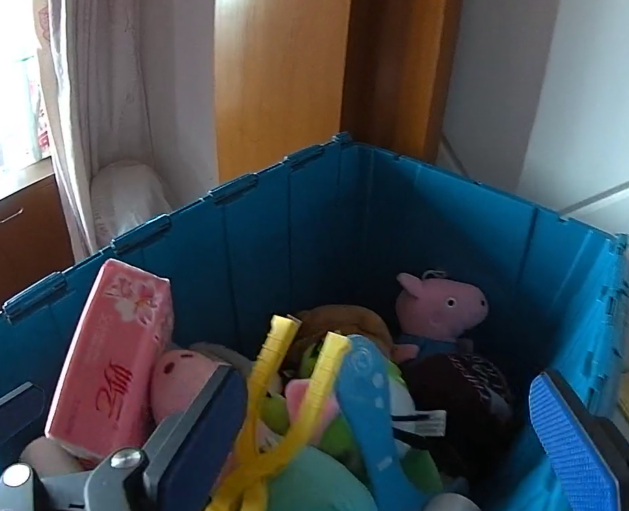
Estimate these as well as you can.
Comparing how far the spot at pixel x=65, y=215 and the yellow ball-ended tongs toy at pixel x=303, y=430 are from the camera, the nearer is the yellow ball-ended tongs toy at pixel x=303, y=430.
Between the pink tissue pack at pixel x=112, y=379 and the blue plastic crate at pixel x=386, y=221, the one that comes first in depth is the pink tissue pack.
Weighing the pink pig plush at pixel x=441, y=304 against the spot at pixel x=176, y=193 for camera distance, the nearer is the pink pig plush at pixel x=441, y=304.
